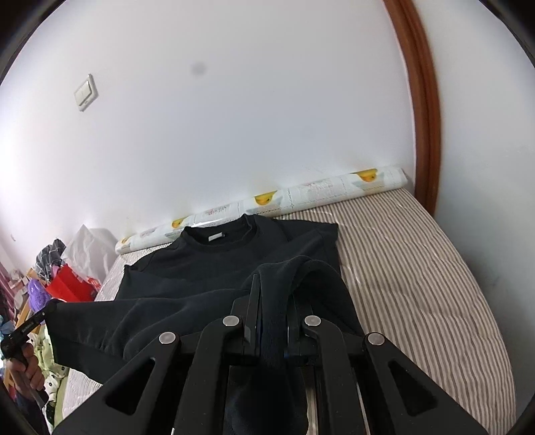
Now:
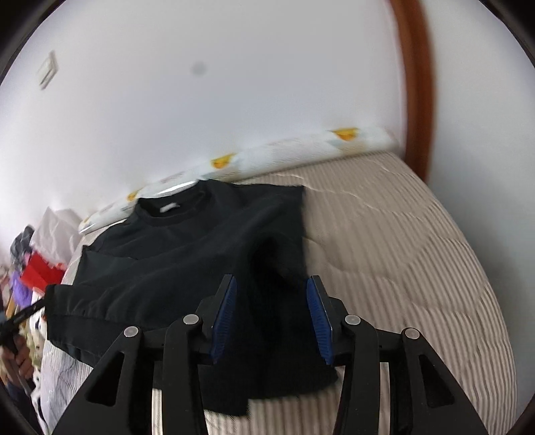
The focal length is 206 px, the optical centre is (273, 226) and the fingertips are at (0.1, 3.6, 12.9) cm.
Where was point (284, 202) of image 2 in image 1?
[322, 237]
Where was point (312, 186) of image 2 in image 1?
[343, 222]
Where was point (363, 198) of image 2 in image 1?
[383, 232]
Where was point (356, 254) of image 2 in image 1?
[379, 277]
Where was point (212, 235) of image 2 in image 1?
[262, 262]
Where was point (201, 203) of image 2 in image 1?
[249, 235]
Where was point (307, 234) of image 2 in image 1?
[343, 263]
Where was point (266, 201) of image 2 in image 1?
[308, 236]
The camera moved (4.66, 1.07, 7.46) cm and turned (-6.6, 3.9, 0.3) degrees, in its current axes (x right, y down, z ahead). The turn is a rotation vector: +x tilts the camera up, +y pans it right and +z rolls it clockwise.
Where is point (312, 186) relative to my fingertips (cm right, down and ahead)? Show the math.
In image 1: (343, 222)
Lens distortion: too large to triangulate
Depth ≈ 32.4 cm
Right of the camera ≈ 6.3 cm
Down from the camera ≈ -6.4 cm
Offset = (right, down, depth) - fingertips = (6.3, -6.4, 32.4) - (0.1, 3.6, 12.9) = (6.2, -10.0, 19.5) cm
Between the fingers? no
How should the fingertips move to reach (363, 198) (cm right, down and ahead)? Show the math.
In image 1: (383, 232)
Lens distortion: too large to triangulate
Depth ≈ 28.0 cm
Right of the camera ≈ 13.2 cm
Down from the camera ≈ -4.0 cm
Offset = (right, down, depth) - fingertips = (13.2, -4.0, 28.0) - (0.1, 3.6, 12.9) = (13.1, -7.6, 15.1) cm
Between the fingers? no
